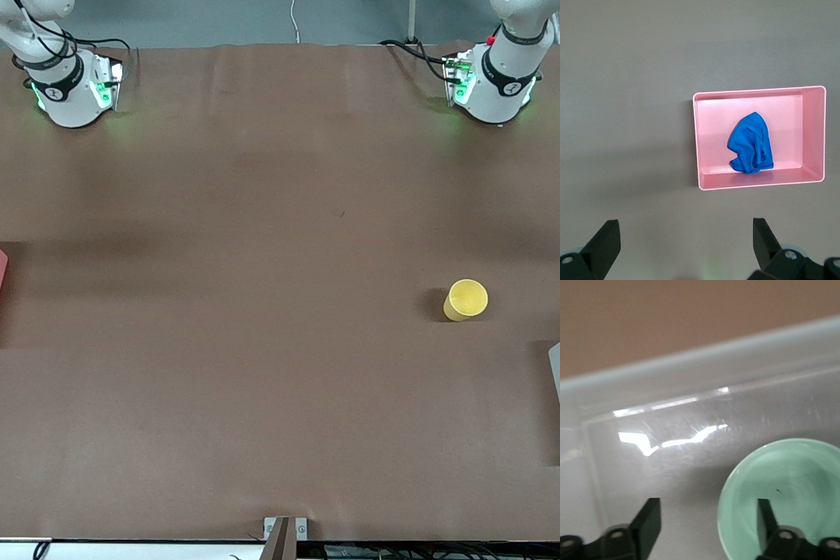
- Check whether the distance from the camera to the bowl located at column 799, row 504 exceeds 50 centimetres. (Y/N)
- N
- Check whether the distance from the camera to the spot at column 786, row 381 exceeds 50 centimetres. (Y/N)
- N
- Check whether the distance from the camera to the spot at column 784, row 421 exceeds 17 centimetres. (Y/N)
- Y
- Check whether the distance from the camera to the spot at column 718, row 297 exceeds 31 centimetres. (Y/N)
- N
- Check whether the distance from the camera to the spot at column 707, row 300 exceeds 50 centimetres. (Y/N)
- N
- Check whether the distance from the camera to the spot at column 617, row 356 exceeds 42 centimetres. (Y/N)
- N
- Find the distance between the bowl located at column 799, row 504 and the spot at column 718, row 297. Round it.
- 21 centimetres
